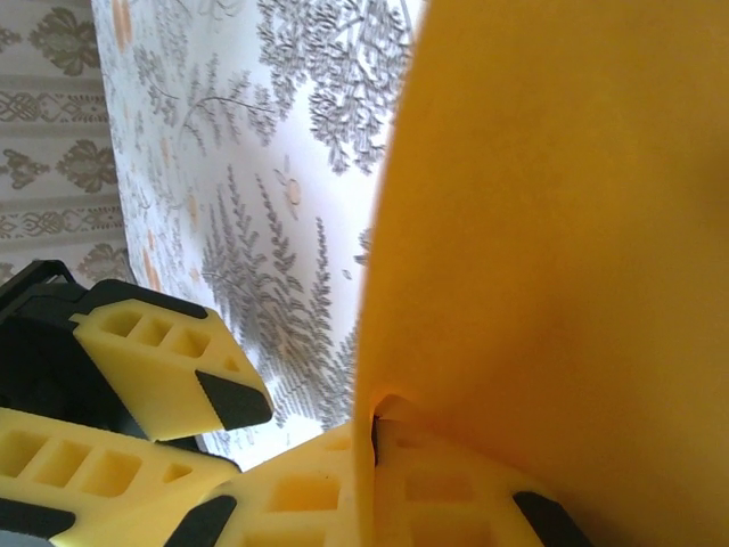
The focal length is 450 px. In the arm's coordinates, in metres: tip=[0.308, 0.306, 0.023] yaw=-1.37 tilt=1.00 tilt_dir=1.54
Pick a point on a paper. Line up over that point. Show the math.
Paper: at (558, 228)
Going straight down, the gripper lands at: (415, 424)
Error right in the picture ≈ 0.032 m
Error up in the picture ≈ 0.048 m
Picture right, in the arm's axes = (cos(yaw), sin(yaw)) = (cos(-1.37), sin(-1.37)) = (0.199, -0.980)
Picture up, in the arm's axes = (-sin(yaw), cos(yaw)) = (0.980, 0.199)
Move = error right × picture right + error up × picture up = 0.032 × (0.199, -0.980) + 0.048 × (0.980, 0.199) = (0.053, -0.022) m
Goal = tip + move = (0.308, 0.306) + (0.053, -0.022) = (0.361, 0.284) m
Distance to move = √(0.053² + (-0.022)²) = 0.057 m
Lined up to begin with (within 0.02 m)? 0.057 ≥ 0.02, so no
